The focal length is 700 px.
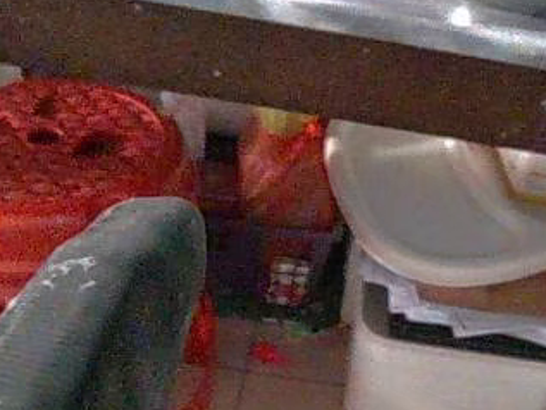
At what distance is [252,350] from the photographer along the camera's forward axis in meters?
1.141

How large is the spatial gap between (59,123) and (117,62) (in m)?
0.315

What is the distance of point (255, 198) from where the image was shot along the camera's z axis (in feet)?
3.591

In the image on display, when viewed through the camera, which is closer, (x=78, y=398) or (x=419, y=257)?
(x=78, y=398)

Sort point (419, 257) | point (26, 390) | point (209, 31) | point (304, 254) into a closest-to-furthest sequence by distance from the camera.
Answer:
point (26, 390), point (209, 31), point (419, 257), point (304, 254)

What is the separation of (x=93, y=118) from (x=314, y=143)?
0.387 m

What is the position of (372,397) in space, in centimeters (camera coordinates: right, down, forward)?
(14.2, 27.2, 98.2)

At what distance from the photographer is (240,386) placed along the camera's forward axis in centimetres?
108.5

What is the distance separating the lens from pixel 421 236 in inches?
37.32

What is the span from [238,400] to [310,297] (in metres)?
0.215

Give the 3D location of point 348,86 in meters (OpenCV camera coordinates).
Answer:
(0.052, -0.081, 0.476)

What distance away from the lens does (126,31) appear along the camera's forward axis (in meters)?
0.466

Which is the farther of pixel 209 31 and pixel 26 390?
pixel 209 31

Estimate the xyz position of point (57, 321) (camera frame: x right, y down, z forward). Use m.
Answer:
(-0.020, 0.011, 0.068)

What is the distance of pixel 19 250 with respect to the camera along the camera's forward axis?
0.666m

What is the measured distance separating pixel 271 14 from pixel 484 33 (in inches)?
5.37

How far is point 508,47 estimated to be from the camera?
0.432m

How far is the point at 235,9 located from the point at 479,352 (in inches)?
24.49

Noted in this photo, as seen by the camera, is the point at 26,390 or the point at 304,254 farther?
the point at 304,254

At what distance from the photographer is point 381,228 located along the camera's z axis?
37.71 inches

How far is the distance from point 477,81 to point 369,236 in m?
0.500

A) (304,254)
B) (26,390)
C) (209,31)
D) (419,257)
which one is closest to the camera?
(26,390)

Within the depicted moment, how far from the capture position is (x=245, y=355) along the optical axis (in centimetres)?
113.5
